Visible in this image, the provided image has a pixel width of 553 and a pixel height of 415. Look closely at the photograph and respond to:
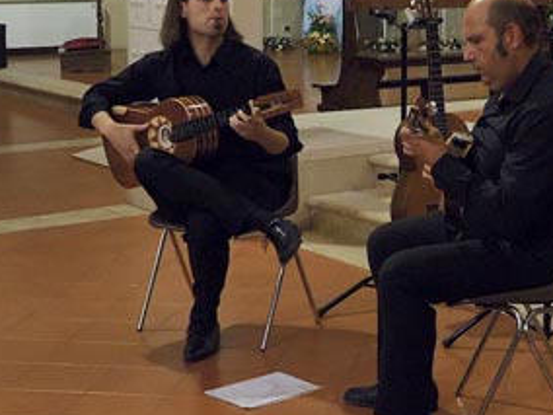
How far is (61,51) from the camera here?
14.3m

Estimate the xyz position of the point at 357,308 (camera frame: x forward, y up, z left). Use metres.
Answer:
(5.35, -0.41, -0.33)

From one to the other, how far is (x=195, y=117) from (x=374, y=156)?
2.42 m

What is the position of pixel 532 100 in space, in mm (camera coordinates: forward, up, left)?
(3553, 291, -694)

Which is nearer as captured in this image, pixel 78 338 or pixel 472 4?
pixel 472 4

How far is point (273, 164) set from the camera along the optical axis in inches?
192

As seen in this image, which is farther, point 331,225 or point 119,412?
point 331,225

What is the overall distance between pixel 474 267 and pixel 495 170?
31 centimetres

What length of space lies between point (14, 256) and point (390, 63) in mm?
3598

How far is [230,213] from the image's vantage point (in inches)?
184

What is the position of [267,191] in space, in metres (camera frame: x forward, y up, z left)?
(4.86, 0.06, 0.03)

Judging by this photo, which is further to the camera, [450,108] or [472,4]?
[450,108]

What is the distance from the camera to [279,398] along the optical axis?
4.33 meters

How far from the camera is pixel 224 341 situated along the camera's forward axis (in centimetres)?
498

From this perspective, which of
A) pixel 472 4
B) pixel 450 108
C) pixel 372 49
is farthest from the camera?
pixel 372 49

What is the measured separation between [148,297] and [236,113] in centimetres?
90

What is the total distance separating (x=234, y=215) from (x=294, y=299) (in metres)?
0.94

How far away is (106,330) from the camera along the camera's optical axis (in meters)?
5.12

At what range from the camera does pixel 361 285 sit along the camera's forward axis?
5.25 m

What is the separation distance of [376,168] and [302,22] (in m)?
10.7

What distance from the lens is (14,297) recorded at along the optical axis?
5613 millimetres

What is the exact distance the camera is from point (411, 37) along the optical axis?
48.3ft

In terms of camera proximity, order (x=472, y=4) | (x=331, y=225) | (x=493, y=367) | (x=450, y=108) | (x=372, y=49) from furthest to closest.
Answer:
(x=372, y=49)
(x=450, y=108)
(x=331, y=225)
(x=493, y=367)
(x=472, y=4)
